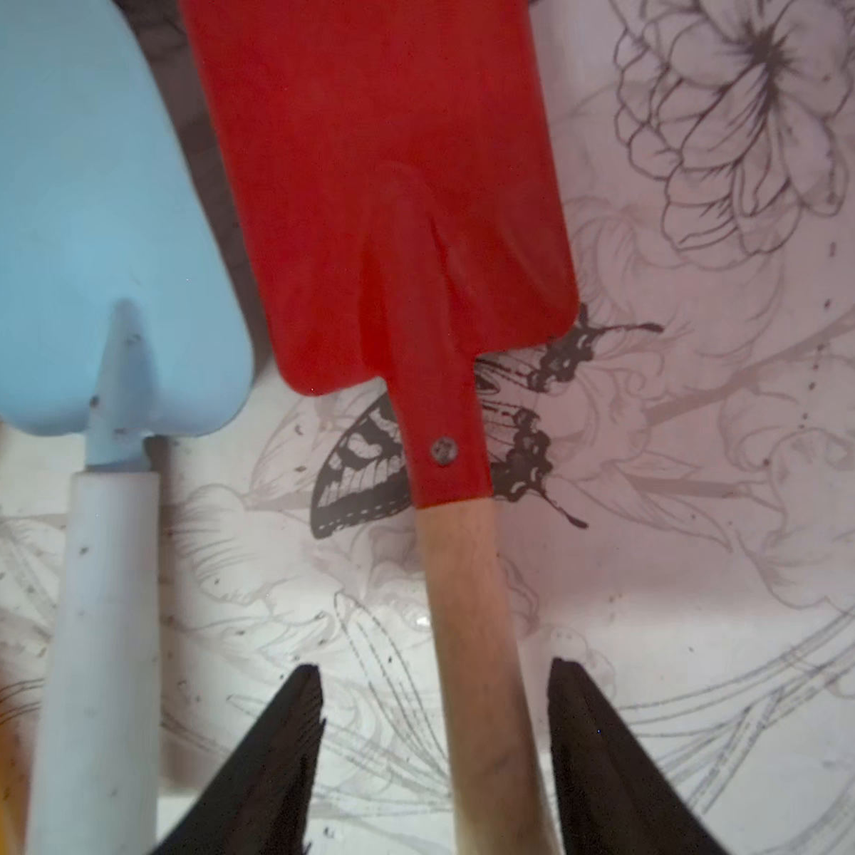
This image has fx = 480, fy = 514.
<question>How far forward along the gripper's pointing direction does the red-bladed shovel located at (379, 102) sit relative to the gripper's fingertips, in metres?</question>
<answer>0.051</answer>
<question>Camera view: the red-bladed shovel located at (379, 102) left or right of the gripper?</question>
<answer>left</answer>
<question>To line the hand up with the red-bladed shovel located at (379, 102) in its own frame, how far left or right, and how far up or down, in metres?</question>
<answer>left: 0.013, up: 0.098</answer>
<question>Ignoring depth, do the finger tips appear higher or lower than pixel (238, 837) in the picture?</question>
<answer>higher</answer>
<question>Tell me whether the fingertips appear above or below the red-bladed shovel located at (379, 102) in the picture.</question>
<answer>below</answer>
